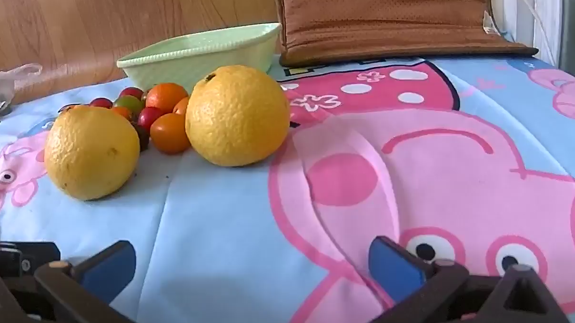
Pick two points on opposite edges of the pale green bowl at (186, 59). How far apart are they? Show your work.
True size ≈ 16.4 cm
Edge pixels: (129, 78), (275, 41)
Apparent size = √((275 − 129)² + (78 − 41)²) = 151 px
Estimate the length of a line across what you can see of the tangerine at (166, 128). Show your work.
True size ≈ 3.0 cm
Edge pixels: (164, 114), (172, 154)
Apparent size = √((172 − 164)² + (154 − 114)²) = 41 px
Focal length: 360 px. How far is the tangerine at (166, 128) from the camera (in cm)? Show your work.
Depth = focal length × true size / apparent size = 360 × 3.0 / 41 = 26.3 cm
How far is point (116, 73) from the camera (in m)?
0.57
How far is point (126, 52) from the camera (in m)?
0.58
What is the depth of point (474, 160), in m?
0.19
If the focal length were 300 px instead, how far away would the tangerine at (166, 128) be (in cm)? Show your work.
Depth = focal length × true size / apparent size = 300 × 3.0 / 41 = 22.0 cm
